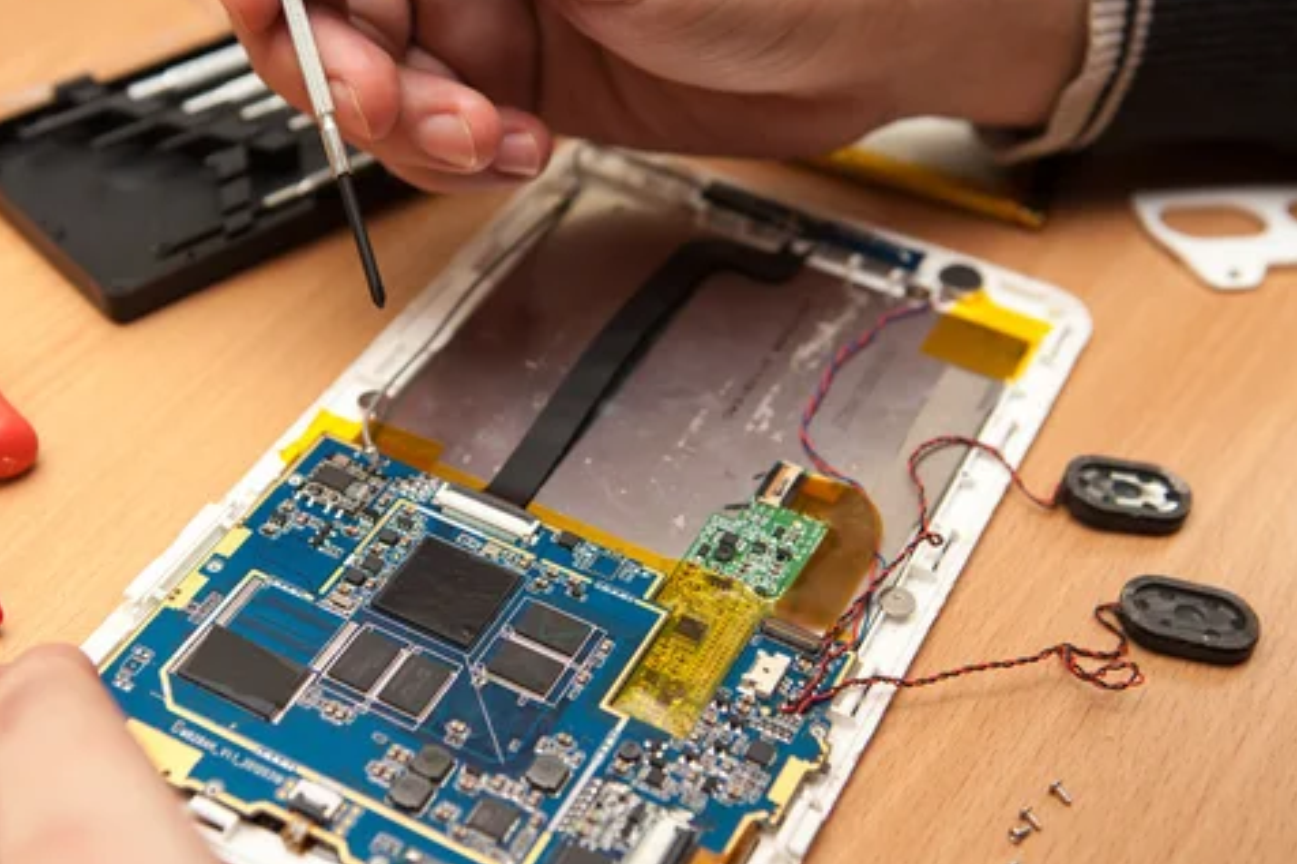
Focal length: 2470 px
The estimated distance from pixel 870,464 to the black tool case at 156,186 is 164 millimetres.
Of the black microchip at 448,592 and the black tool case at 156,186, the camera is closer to the black microchip.
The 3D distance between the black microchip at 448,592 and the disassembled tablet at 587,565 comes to 26 millimetres.
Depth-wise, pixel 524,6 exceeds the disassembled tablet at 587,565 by 84 millimetres.
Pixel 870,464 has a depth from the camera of 462 millimetres.
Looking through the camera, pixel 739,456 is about 464 millimetres away.
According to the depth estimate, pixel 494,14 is 519 millimetres from the camera.
